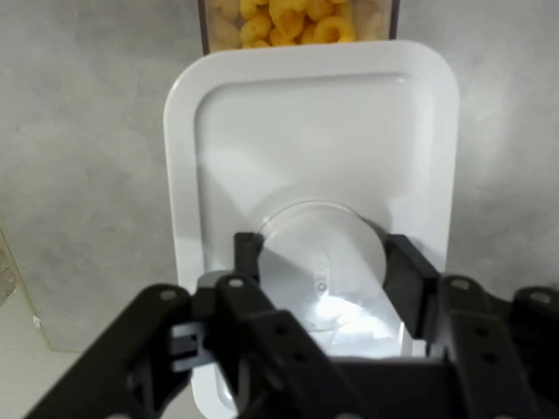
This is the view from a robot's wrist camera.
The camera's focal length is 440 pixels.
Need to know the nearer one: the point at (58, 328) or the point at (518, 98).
The point at (518, 98).
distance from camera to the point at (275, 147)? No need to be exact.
173 millimetres from the camera.
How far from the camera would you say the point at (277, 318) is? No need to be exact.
It's about 100 millimetres away.
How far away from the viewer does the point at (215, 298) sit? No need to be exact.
Roughly 121 millimetres.
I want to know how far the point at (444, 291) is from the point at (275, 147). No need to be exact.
Straight line: 82 millimetres.
